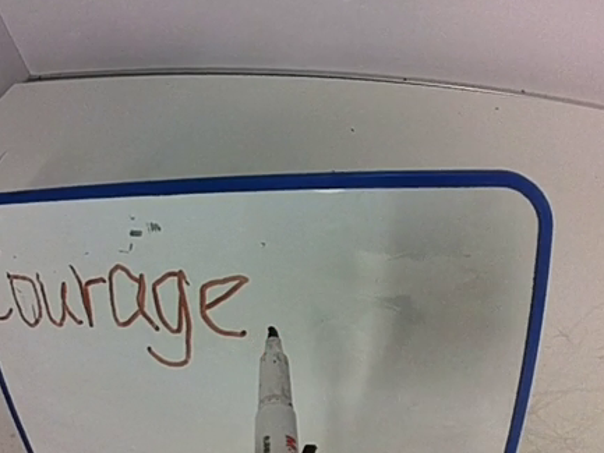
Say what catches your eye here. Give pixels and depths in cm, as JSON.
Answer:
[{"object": "whiteboard", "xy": [410, 322], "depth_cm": 18.8}, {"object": "word", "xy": [116, 301], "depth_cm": 20.9}, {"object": "white marker", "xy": [276, 418], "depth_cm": 10.2}]

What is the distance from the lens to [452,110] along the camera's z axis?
51.6 cm

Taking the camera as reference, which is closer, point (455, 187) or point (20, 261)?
point (455, 187)

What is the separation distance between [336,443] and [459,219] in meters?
0.12

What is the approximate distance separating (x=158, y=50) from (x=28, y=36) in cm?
28.9

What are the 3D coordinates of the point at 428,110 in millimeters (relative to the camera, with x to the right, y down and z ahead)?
(144, -131, 522)

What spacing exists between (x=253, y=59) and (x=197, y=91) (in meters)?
0.10

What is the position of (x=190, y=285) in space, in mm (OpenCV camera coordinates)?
(-47, 25, 200)

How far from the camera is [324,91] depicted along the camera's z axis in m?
0.57

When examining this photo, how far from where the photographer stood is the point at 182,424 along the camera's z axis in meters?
0.23

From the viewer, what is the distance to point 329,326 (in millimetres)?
195

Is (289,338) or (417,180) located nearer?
(417,180)

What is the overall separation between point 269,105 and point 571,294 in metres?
0.39

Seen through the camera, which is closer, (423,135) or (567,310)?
(567,310)

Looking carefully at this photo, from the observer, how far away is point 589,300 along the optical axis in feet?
1.12

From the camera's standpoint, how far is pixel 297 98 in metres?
0.57

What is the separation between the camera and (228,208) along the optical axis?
0.608 feet

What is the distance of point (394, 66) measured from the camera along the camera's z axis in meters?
0.60
